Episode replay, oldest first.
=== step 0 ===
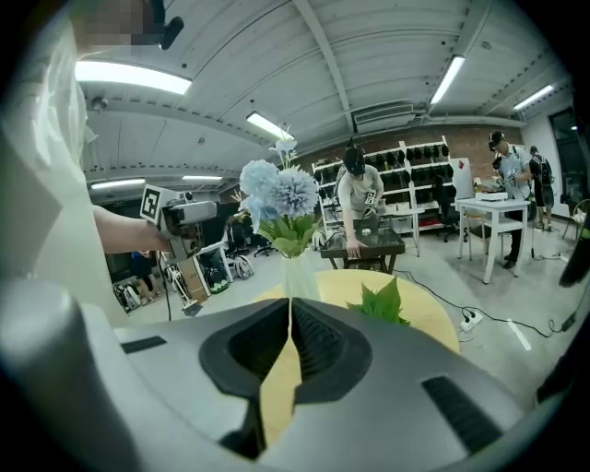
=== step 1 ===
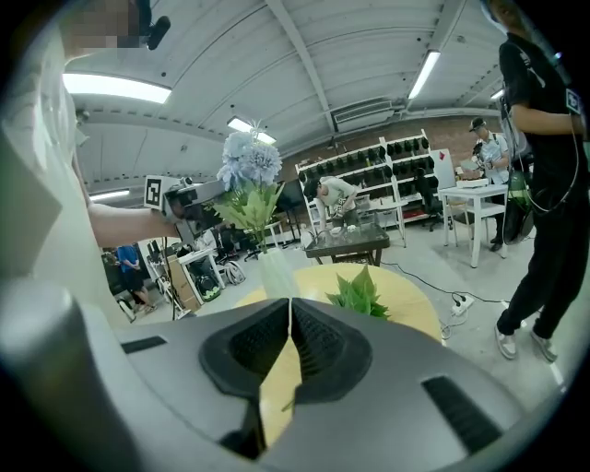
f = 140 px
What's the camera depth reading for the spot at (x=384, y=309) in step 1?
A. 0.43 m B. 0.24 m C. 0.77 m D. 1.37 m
B
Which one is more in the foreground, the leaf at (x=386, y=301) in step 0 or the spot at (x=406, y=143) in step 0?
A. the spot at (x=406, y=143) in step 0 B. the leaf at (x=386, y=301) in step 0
B
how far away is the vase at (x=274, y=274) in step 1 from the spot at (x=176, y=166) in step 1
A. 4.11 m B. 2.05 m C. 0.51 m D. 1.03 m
A
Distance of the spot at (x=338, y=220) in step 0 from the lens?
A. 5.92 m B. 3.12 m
B
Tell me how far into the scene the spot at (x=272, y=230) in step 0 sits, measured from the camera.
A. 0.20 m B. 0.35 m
A
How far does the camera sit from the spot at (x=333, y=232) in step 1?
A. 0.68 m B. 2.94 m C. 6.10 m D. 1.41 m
D
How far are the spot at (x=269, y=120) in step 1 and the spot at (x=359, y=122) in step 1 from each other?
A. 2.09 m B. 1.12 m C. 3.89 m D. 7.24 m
A
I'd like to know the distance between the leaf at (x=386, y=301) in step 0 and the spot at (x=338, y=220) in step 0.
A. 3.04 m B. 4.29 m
A
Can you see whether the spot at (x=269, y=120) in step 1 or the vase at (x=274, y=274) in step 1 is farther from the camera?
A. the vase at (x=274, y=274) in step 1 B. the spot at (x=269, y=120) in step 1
B
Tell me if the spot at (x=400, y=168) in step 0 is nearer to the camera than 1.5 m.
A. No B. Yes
A
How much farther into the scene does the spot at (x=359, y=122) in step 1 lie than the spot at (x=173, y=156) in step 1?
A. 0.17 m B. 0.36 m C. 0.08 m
B
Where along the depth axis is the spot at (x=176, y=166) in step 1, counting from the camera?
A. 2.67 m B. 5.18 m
A
